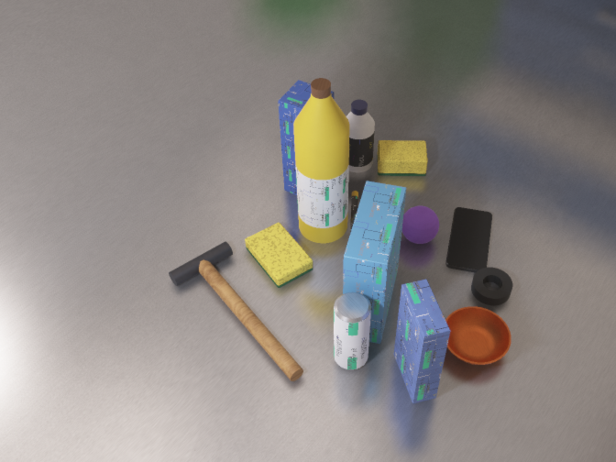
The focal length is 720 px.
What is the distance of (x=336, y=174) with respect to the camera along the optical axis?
115.4 centimetres

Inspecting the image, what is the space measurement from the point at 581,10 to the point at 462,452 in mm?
1230

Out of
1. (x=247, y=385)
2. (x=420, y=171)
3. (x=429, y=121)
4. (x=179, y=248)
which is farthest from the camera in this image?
(x=429, y=121)

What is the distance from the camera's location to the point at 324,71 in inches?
63.23

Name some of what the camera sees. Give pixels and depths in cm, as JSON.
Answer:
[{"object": "phone", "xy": [469, 239], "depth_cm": 125.5}, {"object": "bottle", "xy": [360, 137], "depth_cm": 132.0}, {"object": "sponge", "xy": [401, 158], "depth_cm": 135.3}]

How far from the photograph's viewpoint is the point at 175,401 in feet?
3.518

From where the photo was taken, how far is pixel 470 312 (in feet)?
3.721

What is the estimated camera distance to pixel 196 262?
3.984 ft

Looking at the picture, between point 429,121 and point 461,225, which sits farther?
point 429,121

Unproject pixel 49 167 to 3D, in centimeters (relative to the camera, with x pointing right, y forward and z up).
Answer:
(-50.2, 141.8, 12.4)

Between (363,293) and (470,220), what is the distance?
34.3 centimetres

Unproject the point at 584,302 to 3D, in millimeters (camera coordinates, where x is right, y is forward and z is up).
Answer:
(456, 1167, -119)

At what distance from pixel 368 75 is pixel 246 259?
578mm

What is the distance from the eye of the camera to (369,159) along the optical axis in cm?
137.4

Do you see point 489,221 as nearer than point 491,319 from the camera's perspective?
No

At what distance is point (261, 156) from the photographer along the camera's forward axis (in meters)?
1.425

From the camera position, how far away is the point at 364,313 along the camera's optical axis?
1004 mm

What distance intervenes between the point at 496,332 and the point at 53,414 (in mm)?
678
